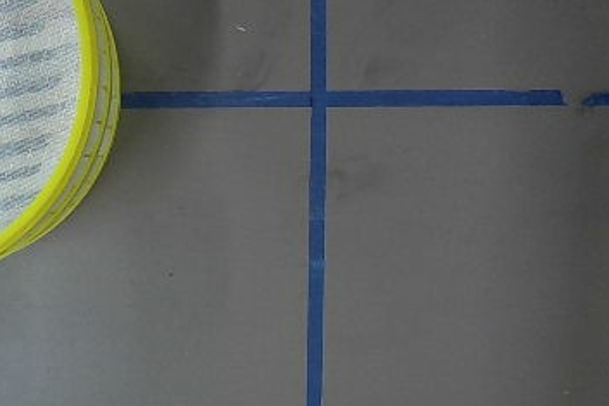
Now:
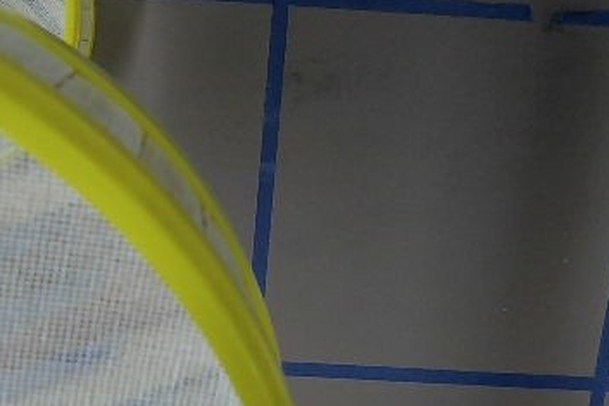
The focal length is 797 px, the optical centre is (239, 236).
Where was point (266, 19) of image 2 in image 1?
[305, 122]
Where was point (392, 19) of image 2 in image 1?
[428, 113]
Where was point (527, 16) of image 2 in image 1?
[559, 101]
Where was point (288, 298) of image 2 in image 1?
[346, 395]
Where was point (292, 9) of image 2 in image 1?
[330, 110]
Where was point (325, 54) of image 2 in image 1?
[365, 151]
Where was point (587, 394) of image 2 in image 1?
out of view
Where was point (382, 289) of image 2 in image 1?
[440, 380]
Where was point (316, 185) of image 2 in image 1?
[366, 280]
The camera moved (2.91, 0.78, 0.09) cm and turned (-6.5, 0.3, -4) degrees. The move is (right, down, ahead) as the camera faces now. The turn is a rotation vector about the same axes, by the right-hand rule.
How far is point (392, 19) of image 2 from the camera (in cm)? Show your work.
In image 1: (428, 113)
Lens distortion: small
Without the rotation = (428, 113) rotated by (6.5, -0.3, 4) degrees = (439, 32)
Parallax in x = 439 - 392 = 47 px
Pixels from centre = 439 - 239 = 200 px
Depth = (focal length × move right - pixels from centre × move ahead) / parallax = (797 × 2.91 - 200 × 0.09) / 47 = (2319.27 - 18) / 47 = 2301.27 / 47 = 49.0 cm
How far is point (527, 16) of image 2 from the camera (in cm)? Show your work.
In image 1: (559, 101)
Lens distortion: small
Without the rotation = (559, 101) rotated by (6.5, -0.3, 4) degrees = (574, 30)
Parallax in x = 574 - 527 = 47 px
Pixels from centre = 574 - 239 = 335 px
Depth = (focal length × move right - pixels from centre × move ahead) / parallax = (797 × 2.91 - 335 × 0.09) / 47 = (2319.27 - 30.15) / 47 = 2289.12 / 47 = 48.7 cm
